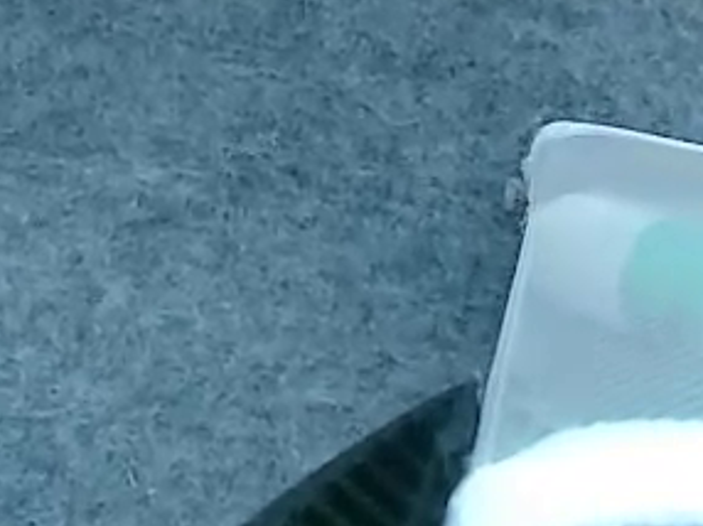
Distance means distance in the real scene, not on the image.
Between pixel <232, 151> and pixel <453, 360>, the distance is 8cm.
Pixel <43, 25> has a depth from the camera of 30cm.
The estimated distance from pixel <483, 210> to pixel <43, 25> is 12cm.
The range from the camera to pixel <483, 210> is 28cm.
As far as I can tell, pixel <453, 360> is 28cm from the camera.
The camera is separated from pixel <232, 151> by 29cm.
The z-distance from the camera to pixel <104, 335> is 30cm.
